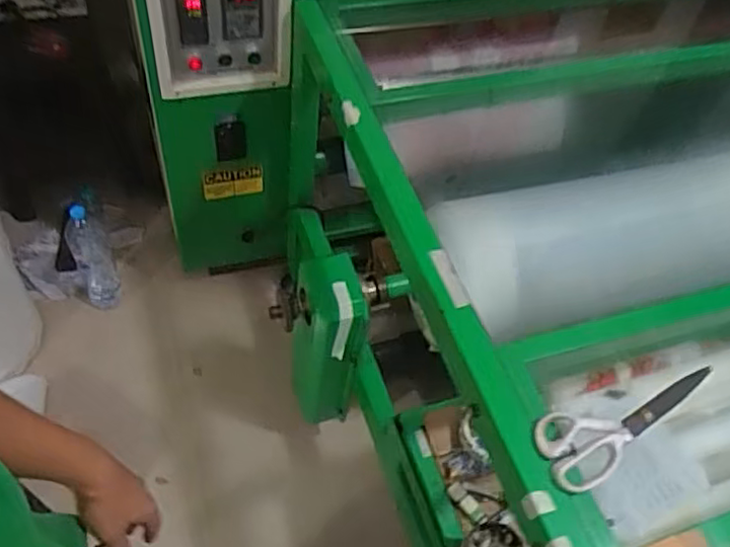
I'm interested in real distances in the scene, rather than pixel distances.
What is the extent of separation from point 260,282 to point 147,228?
339 mm

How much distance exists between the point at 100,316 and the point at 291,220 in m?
0.543

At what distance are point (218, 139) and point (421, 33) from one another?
0.466 metres

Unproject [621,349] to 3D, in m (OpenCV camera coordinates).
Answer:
(0.446, 0.133, 1.164)

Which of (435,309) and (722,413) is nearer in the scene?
(435,309)

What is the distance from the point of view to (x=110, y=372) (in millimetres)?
1586

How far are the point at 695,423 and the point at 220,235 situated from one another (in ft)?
3.534

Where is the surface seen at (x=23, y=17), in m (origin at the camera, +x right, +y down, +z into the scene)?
(-0.756, -0.568, 1.482)

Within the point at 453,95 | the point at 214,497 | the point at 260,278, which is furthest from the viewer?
the point at 260,278

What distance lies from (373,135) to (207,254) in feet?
2.702

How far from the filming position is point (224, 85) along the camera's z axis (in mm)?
1211

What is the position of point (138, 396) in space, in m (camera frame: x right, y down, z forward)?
(-0.531, 0.289, 1.567)

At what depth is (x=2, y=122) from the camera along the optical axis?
158.7cm

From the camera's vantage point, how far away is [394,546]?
1368 millimetres

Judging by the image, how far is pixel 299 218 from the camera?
59.46 inches

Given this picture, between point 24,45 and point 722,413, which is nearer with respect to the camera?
point 722,413

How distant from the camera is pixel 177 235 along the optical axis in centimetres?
166.0

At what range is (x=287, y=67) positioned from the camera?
121.6cm

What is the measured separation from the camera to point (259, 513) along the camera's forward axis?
1.441 metres

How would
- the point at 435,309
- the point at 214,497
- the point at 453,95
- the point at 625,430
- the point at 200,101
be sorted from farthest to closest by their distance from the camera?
the point at 214,497
the point at 200,101
the point at 453,95
the point at 435,309
the point at 625,430

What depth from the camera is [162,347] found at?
5.232ft

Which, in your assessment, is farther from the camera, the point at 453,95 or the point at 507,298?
the point at 507,298

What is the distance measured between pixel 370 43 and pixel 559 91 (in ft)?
1.446
